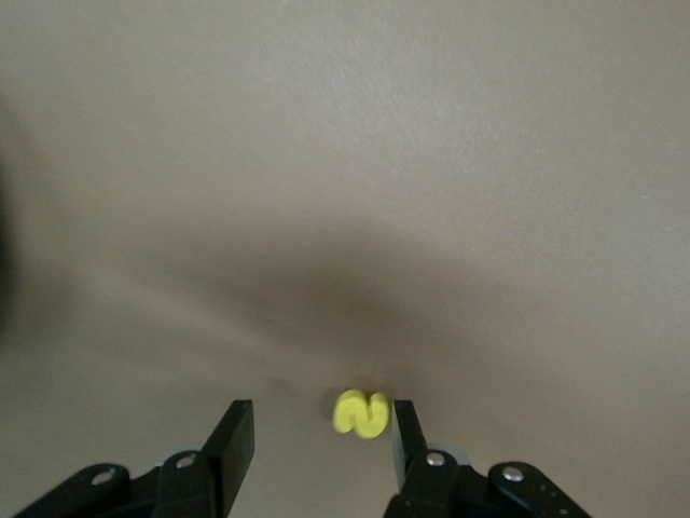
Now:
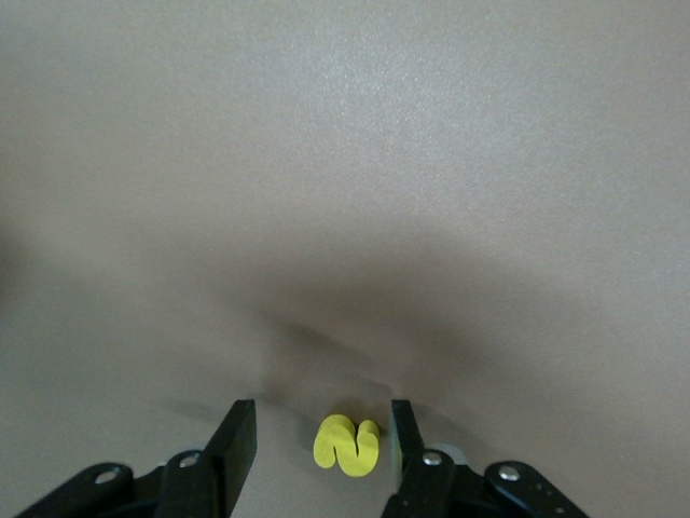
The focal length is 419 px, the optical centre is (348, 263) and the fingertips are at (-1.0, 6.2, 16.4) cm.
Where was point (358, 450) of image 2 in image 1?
[370, 417]
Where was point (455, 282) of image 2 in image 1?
[444, 281]
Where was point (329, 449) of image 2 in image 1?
[346, 417]
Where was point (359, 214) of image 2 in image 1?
[351, 217]
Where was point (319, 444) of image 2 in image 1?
[338, 414]
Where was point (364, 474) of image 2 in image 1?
[377, 435]
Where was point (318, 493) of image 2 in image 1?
[338, 454]
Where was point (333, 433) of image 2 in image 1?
[349, 405]
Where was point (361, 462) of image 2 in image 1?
[374, 426]
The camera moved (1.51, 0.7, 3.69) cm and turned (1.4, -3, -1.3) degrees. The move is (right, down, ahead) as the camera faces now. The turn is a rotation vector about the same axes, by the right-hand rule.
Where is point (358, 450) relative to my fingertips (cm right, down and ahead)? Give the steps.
In image 1: (370, 417)
Lens distortion: small
Corrected for the turn = (370, 417) rotated by (-1.4, 3, 1.3) degrees = (389, 430)
Disparity in x = 389 − 358 = 31 px
Pixels from centre = 389 − 348 = 41 px
Depth = (focal length × move right − pixels from centre × move ahead) / disparity = (419 × 1.51 − 41 × 3.69) / 31 = (632.69 − 151.29) / 31 = 481.4 / 31 = 15.5 cm
Right of the camera = (x − centre x) × depth / focal length = (358 − 348) × 15.5 / 419 = 0.4 cm
Down from the camera = (y − centre y) × depth / focal length = (450 − 263) × 15.5 / 419 = 6.9 cm
Offset = (right, down, depth) − fingertips = (0.4, 6.9, 15.5) − (-1.0, 6.2, 16.4) = (1.4, 0.7, -0.9) cm
Is that point where the fingertips would close? yes
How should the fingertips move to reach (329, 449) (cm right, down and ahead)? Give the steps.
In image 1: (346, 417)
Lens distortion: small
Corrected for the turn = (346, 417) rotated by (-1.4, 3, 1.3) degrees = (364, 429)
Disparity in x = 364 − 329 = 35 px
Pixels from centre = 364 − 348 = 16 px
Depth = (focal length × move right − pixels from centre × move ahead) / disparity = (419 × 1.51 − 16 × 3.69) / 35 = (632.69 − 59.04) / 35 = 573.65 / 35 = 16.4 cm
Right of the camera = (x − centre x) × depth / focal length = (329 − 348) × 16.4 / 419 = -0.7 cm
Down from the camera = (y − centre y) × depth / focal length = (449 − 263) × 16.4 / 419 = 7.3 cm
Offset = (right, down, depth) − fingertips = (-0.7, 7.3, 16.4) − (-1.0, 6.2, 16.4) = (0.3, 1.1, 0.0) cm
Is that point where the fingertips would close? maybe
